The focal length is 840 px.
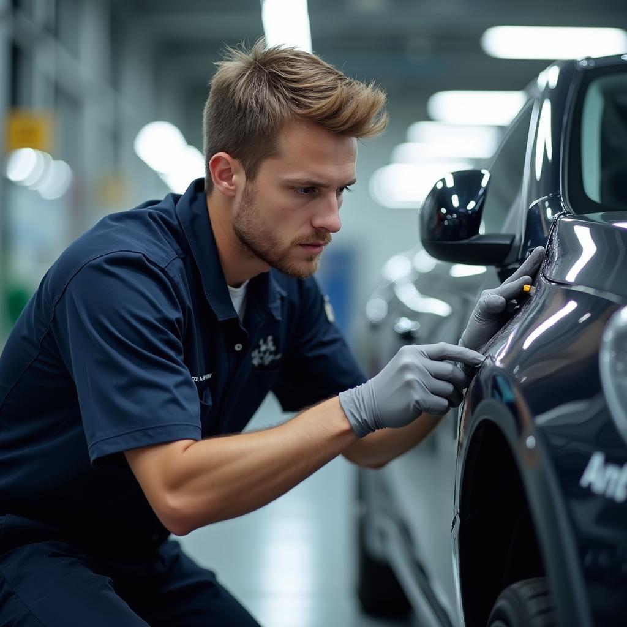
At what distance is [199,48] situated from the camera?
1166 cm

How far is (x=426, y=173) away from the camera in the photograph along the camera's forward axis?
47.8 feet

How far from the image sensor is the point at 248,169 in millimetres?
1562

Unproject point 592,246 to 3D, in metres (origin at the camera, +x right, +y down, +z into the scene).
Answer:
(0.34, -0.08, 1.03)

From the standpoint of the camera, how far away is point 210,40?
1095cm

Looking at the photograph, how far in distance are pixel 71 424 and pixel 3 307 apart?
4934 mm

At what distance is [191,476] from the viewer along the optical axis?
4.09 feet

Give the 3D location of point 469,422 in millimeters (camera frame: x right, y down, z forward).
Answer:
(213, 148, 1148)

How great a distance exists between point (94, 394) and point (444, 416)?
62 centimetres

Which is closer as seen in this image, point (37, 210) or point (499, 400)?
point (499, 400)

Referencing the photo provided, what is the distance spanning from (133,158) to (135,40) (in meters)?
1.58

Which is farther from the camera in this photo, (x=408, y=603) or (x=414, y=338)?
(x=408, y=603)

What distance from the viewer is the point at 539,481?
87 cm

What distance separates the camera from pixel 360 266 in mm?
14898

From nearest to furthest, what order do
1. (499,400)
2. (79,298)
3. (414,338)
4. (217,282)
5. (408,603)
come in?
1. (499,400)
2. (79,298)
3. (217,282)
4. (414,338)
5. (408,603)

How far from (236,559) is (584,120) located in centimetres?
229

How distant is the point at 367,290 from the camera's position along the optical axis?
14.7 meters

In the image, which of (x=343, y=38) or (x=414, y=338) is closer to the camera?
(x=414, y=338)

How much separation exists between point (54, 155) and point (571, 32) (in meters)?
5.30

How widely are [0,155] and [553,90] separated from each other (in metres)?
5.07

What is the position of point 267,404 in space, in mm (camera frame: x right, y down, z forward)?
(-476, 937, 8688)

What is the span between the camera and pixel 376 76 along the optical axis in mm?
10242

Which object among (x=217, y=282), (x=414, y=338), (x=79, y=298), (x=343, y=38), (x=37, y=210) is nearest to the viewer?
(x=79, y=298)
